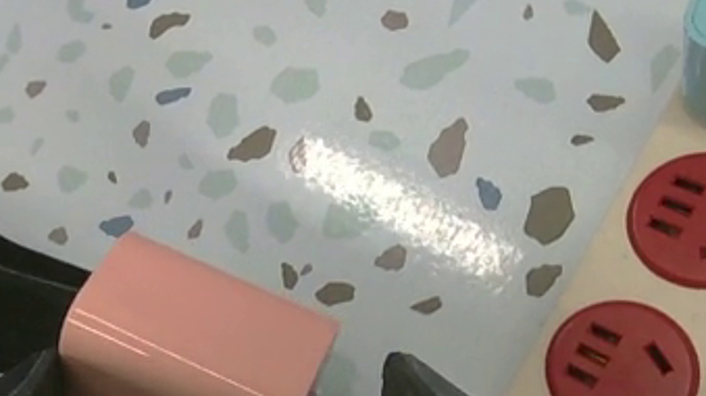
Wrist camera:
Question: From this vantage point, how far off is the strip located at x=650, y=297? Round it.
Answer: 22cm

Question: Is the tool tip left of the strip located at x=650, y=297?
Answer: yes

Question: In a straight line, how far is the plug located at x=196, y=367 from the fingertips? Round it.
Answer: 1cm

